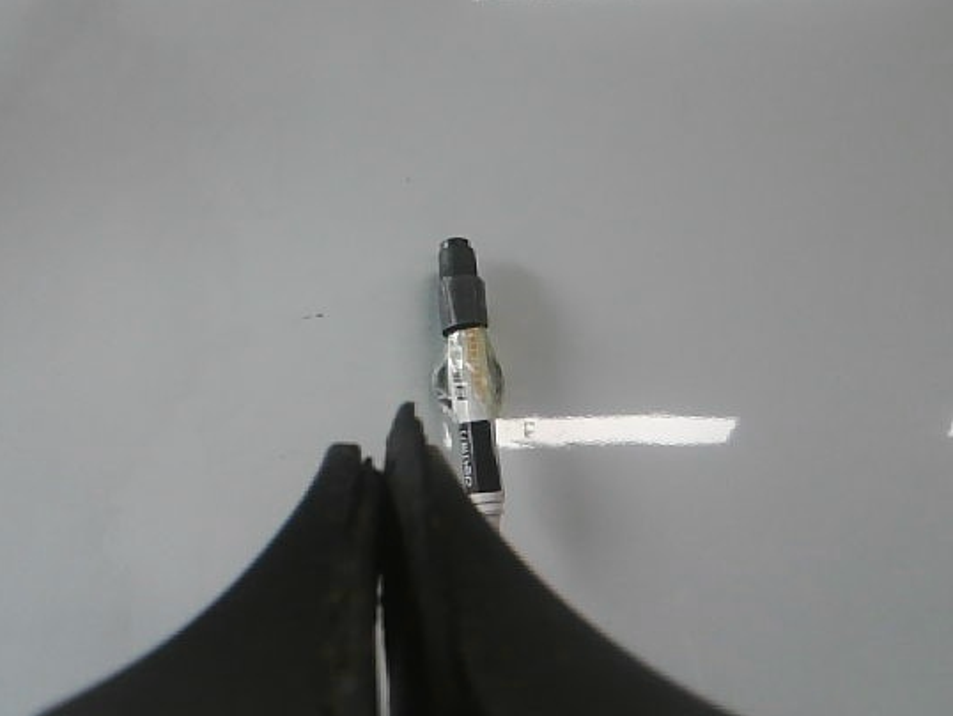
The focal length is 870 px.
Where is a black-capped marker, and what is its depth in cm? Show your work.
Position in the image: (466, 367)
Endpoints: (434, 381), (503, 381)
Size in the image = 503 - 434 = 69 px
Physical size ≈ 2.9 cm
Depth = focal length · physical size / size in the image = 870 · 2.9 / 69 = 36.6 cm
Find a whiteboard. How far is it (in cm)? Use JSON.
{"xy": [87, 188], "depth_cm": 39.2}
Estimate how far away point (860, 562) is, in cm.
36.1
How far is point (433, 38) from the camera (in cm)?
41.0
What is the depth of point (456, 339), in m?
0.355
